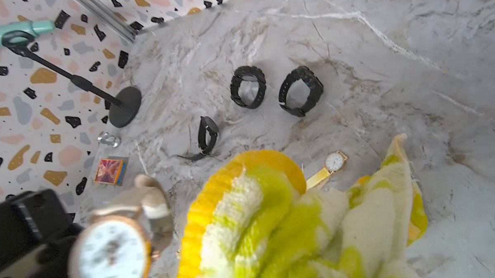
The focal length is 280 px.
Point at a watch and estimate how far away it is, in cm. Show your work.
Position in the image: (114, 252)
Edge pixels: (84, 229), (153, 261)
Span in pixels = √((153 - 84)² + (261 - 229)²) = 76 px
Real span ≈ 2.9 cm
Distance from the camera = focal length · real span / span in pixels = 280 · 2.9 / 76 = 10.7 cm
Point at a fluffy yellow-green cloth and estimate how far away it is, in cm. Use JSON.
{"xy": [282, 247], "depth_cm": 9.4}
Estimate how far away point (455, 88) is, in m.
0.394
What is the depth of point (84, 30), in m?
0.820
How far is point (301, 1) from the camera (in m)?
0.597
